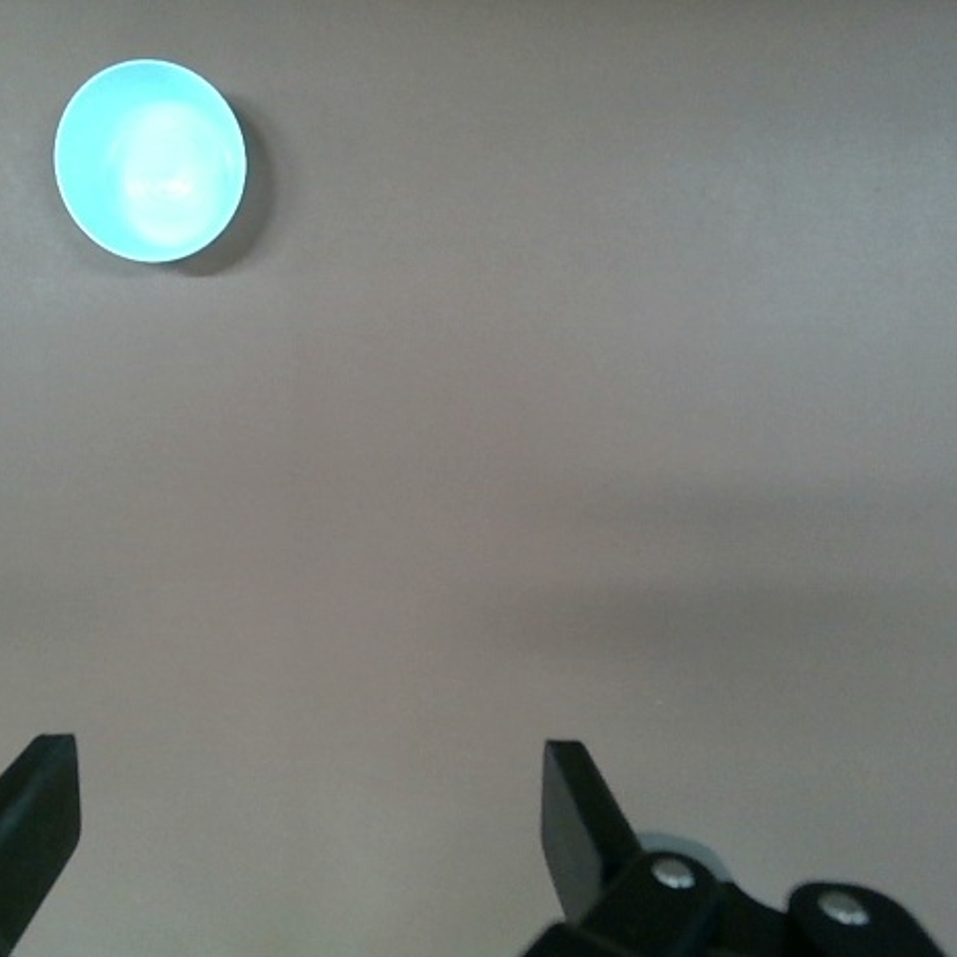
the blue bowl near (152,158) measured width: 121 mm
